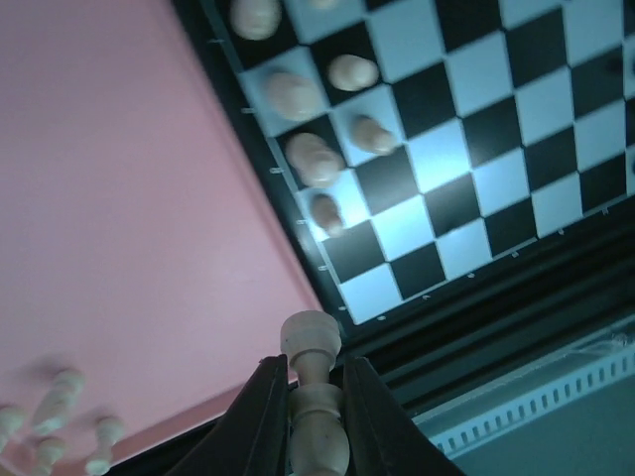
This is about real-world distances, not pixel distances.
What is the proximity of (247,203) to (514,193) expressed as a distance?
0.515 feet

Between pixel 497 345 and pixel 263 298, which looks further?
pixel 497 345

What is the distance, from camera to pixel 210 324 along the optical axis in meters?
0.242

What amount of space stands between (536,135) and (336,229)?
0.410ft

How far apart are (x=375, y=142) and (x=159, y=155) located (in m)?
0.109

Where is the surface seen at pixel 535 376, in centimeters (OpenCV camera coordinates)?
(18.5, 11.4, 32.2)

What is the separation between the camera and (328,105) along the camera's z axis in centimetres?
19.0

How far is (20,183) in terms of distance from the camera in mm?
190

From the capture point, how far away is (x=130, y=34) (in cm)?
17.4

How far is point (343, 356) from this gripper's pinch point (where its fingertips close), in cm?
18.8

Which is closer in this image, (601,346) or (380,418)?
(380,418)

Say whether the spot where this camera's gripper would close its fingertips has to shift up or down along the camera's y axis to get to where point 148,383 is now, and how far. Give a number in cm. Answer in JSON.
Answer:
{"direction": "down", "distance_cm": 5.9}

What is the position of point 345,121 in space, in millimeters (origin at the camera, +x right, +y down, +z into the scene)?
(16, -59, 194)

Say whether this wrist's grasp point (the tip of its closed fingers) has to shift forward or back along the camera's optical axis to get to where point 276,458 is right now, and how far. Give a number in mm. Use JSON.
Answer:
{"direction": "back", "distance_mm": 18}

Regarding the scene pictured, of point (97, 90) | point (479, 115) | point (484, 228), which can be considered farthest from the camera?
point (484, 228)

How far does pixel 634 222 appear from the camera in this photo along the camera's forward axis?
0.278m

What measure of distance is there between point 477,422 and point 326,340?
0.971 feet

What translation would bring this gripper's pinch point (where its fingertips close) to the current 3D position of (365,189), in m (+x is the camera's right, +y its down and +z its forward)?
(0.027, -0.062, 0.116)

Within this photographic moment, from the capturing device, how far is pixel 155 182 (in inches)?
7.94

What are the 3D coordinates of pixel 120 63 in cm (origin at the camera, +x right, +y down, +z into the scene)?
(-8.9, -8.1, 17.8)

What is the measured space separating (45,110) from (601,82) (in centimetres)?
28.7

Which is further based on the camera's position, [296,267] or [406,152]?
[296,267]

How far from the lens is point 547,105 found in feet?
0.691

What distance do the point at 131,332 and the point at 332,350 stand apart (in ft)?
0.575

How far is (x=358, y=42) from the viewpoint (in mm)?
181

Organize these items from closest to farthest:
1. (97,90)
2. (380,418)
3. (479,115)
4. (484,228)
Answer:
(380,418), (97,90), (479,115), (484,228)

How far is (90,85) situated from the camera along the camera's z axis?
0.179 metres
